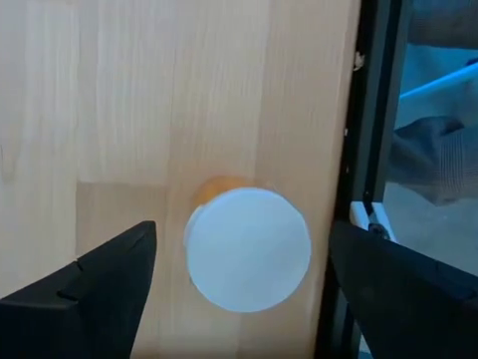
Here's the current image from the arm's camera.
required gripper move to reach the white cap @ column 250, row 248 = 0.003m right, then 0.003m down, then 0.001m back
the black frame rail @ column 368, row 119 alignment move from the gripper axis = 0.075m right, then 0.028m up
